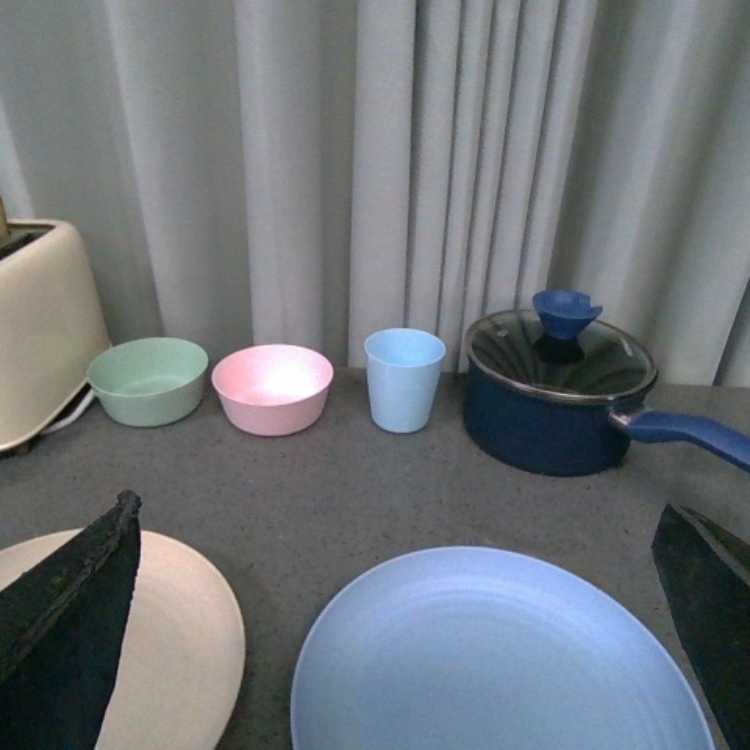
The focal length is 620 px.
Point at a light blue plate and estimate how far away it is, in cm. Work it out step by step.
Location: (497, 658)
Edges: (302, 648), (663, 648)
Size in pixels = 663 - 302 = 361 px
Real size ≈ 21.5 cm
Depth = focal length × real size / size in pixels = 620 × 21.5 / 361 = 36.9 cm
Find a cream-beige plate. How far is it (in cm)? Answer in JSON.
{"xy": [171, 633], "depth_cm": 38.7}
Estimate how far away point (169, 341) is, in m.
0.669
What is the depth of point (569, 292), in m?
0.565
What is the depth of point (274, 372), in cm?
65.0
